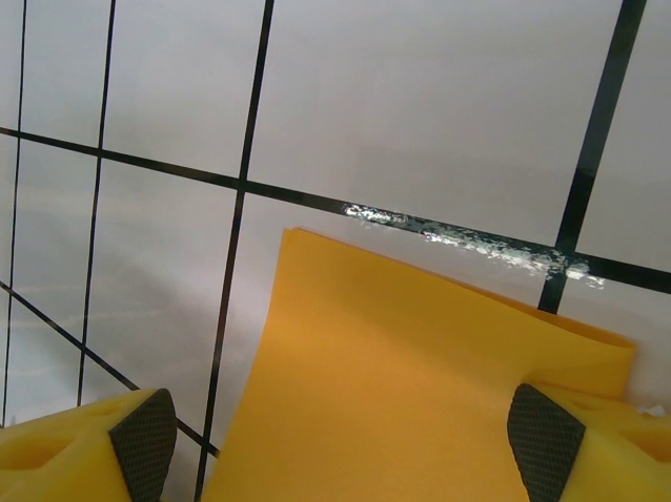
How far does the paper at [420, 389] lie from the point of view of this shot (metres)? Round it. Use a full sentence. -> From the lens, the paper at [420, 389] is about 0.11m away.
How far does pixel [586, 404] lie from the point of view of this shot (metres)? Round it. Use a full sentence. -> From the lens, pixel [586, 404] is about 0.08m away.
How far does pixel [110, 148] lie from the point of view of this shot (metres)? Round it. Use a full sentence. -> From the lens, pixel [110, 148] is about 0.19m away.
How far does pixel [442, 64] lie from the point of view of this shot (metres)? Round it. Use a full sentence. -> From the lens, pixel [442, 64] is about 0.10m away.
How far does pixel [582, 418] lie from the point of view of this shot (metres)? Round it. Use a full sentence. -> From the lens, pixel [582, 418] is about 0.07m away.
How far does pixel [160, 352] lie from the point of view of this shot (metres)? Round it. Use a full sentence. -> From the lens, pixel [160, 352] is about 0.17m away.
